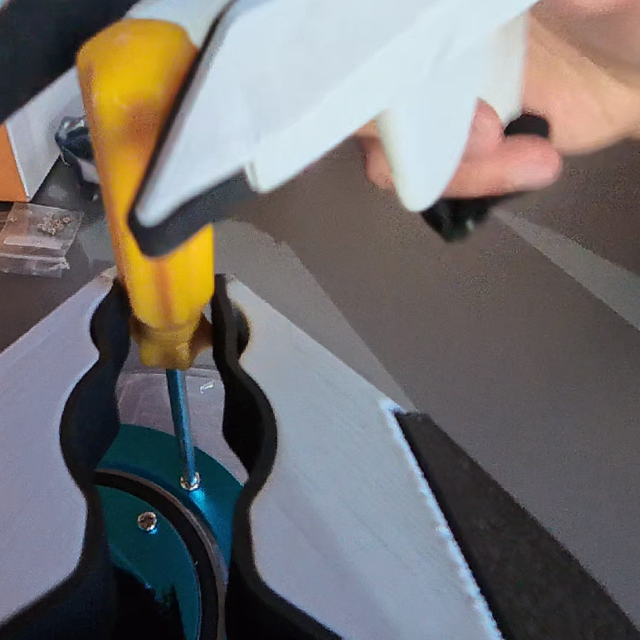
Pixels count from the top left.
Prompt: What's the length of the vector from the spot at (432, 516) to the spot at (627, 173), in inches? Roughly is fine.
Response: 15

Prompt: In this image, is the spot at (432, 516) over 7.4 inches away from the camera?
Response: Nope.

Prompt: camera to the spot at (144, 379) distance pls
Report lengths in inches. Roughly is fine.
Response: 11

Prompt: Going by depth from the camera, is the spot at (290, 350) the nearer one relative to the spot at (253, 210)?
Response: Yep.

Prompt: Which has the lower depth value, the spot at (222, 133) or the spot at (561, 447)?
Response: spot at (222, 133)

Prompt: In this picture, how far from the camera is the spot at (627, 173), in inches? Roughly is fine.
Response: 17

